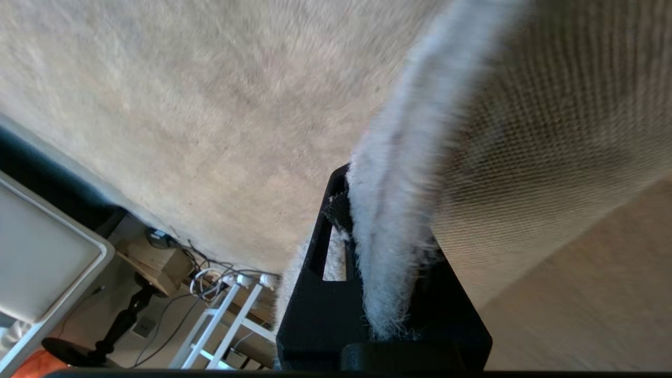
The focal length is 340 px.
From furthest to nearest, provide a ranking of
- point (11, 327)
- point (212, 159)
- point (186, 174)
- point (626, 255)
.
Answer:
1. point (11, 327)
2. point (186, 174)
3. point (212, 159)
4. point (626, 255)

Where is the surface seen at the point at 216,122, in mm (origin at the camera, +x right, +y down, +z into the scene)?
(-173, -98, 478)

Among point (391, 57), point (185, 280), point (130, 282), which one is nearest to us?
point (391, 57)

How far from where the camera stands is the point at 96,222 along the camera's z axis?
4.073ft

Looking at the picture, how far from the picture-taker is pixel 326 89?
33.7 cm

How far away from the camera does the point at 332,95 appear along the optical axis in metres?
0.340

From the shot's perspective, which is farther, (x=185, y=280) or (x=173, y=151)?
(x=185, y=280)

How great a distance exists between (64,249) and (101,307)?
73.8 cm

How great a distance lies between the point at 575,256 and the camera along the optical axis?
0.407 metres

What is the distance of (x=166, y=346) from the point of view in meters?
1.843

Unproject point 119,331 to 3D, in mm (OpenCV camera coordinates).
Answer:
(-1009, 635, 1547)

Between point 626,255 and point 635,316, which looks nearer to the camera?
point 626,255

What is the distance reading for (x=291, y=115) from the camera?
0.393 meters

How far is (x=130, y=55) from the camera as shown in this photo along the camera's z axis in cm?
44.6

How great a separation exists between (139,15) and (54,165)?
3.831ft

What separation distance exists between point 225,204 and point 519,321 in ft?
2.020

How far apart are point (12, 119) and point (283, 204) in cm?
96.4

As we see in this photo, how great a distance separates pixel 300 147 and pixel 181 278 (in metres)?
1.258

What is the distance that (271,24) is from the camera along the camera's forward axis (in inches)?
12.09

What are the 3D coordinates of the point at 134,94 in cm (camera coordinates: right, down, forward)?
(-31.7, -15.0, 52.5)

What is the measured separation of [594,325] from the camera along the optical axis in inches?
20.39

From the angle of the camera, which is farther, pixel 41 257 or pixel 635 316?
pixel 41 257

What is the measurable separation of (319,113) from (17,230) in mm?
1136
